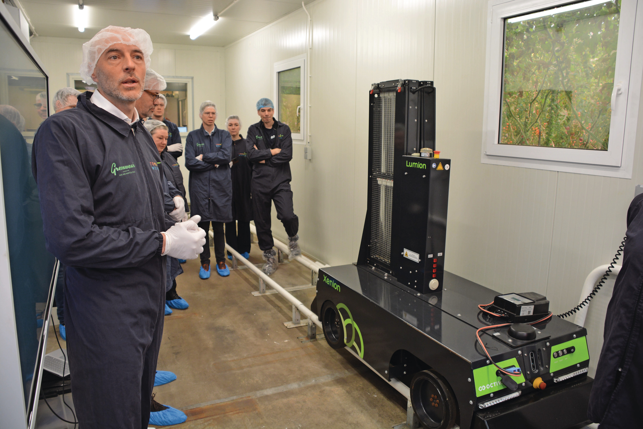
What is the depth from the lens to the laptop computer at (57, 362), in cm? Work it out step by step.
Opposite edges: (58, 348), (58, 376)
True size across the view ≈ 12.7 cm
Apparent size = 376 − 348 = 28 px
Focal length ≈ 440 px
Depth = focal length × true size ÷ apparent size = 440 × 12.7 ÷ 28 = 199.6 cm
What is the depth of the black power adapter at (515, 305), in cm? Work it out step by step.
Opposite edges: (488, 307), (548, 307)
True size across the view ≈ 28.1 cm
Apparent size = 548 − 488 = 60 px
Depth = focal length × true size ÷ apparent size = 440 × 28.1 ÷ 60 = 206.1 cm
